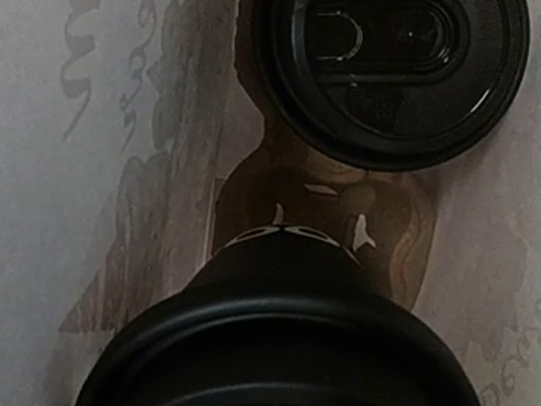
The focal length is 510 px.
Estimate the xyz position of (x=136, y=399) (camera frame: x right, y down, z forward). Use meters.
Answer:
(-0.023, 0.034, 0.082)

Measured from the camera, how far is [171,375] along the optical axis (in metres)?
0.08

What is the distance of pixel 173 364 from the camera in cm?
8.5

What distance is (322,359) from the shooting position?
81mm

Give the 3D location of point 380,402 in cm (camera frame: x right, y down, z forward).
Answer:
(1.7, 3.2, 7.5)

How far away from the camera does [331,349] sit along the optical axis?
0.08m

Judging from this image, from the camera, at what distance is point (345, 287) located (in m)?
0.09

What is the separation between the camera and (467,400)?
0.09 m

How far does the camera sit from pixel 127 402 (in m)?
0.08

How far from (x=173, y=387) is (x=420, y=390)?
0.147ft

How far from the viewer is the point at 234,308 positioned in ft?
0.28

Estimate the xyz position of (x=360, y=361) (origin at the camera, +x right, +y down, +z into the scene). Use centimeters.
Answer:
(1.5, 2.7, 8.3)

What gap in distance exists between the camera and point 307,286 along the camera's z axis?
0.09m
